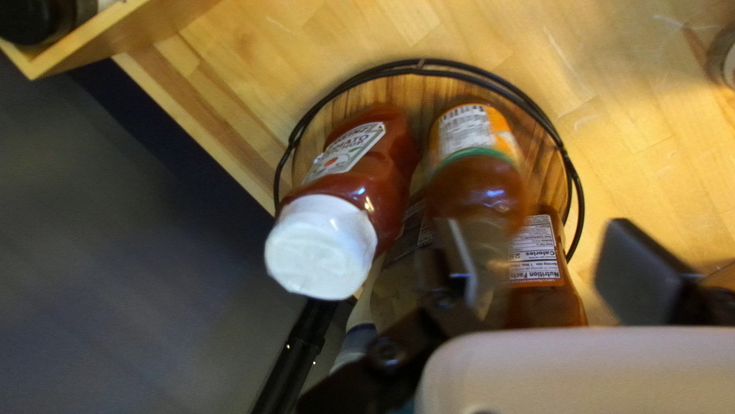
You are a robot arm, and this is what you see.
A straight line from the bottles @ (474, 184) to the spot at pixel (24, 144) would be 47.9 cm long.
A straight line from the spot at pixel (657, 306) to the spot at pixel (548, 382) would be 7.8 cm long.
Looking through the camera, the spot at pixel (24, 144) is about 42.5 cm away.
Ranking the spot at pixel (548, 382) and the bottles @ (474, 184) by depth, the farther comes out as the bottles @ (474, 184).
